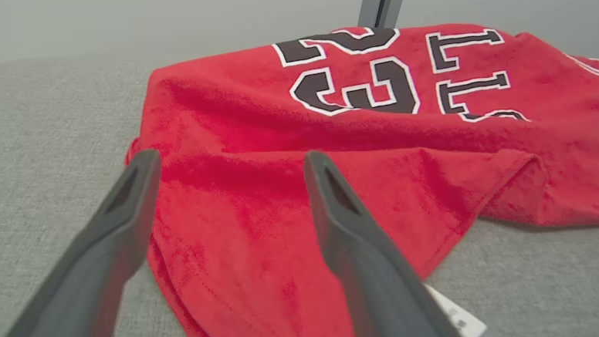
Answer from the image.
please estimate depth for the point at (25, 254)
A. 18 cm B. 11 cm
A.

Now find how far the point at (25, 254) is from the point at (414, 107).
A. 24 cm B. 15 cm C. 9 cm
A.

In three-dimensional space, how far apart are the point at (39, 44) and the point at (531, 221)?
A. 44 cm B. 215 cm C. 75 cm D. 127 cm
C.

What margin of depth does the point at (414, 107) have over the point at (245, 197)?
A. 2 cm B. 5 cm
B.

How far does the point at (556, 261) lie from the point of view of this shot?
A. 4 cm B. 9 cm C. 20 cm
C.

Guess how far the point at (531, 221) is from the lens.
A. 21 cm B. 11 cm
A.

